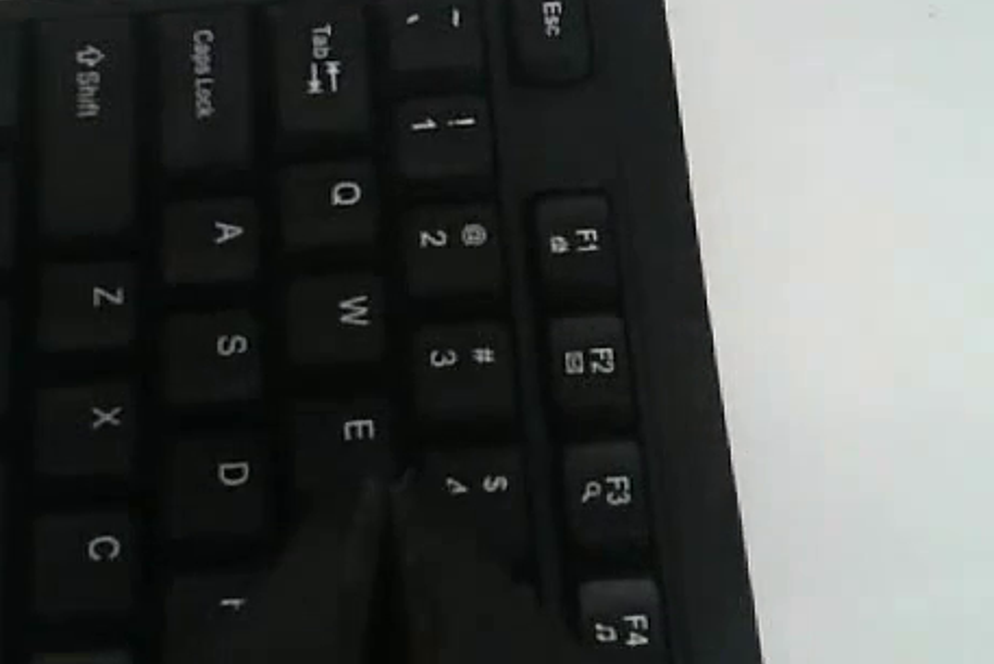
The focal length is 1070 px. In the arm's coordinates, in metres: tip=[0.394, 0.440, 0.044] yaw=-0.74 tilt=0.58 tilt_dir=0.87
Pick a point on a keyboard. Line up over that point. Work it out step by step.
Keyboard: pixel (185, 260)
Spot straight below the gripper: (383, 599)
Offset right in the image ≈ -0.031 m
Offset up in the image ≈ 0.050 m
Image right, in the arm's axes = (cos(yaw), sin(yaw)) = (cos(-0.74), sin(-0.74)) = (0.738, -0.674)
Image up, in the arm's axes = (-sin(yaw), cos(yaw)) = (0.674, 0.738)
Move = offset right × image right + offset up × image up = -0.031 × (0.738, -0.674) + 0.050 × (0.674, 0.738) = (0.011, 0.058) m
New position = tip + move = (0.394, 0.440) + (0.011, 0.058) = (0.405, 0.498) m
Length of the move = √(0.011² + 0.058²) = 0.059 m
Lined up before moving (within 0.02 m)? 0.059 ≥ 0.02, so no
